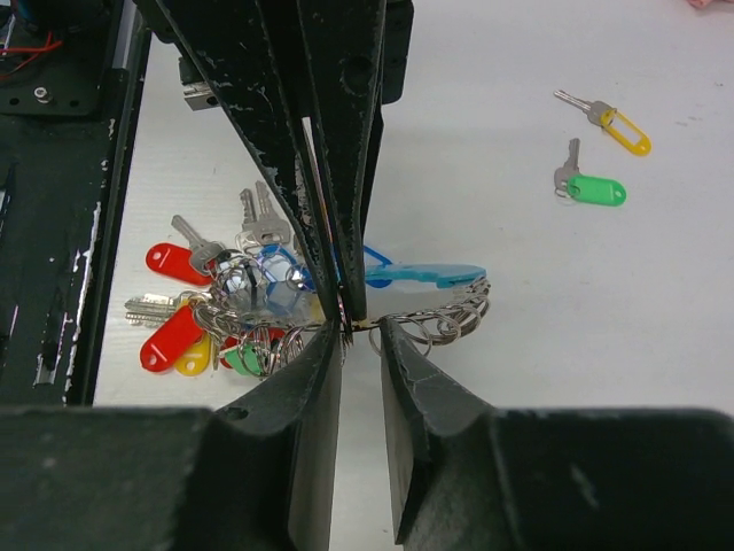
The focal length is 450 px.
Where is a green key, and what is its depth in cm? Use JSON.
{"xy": [594, 189], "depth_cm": 34.2}
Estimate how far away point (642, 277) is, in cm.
32.5
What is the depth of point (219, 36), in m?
0.09
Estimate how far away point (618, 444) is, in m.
0.03
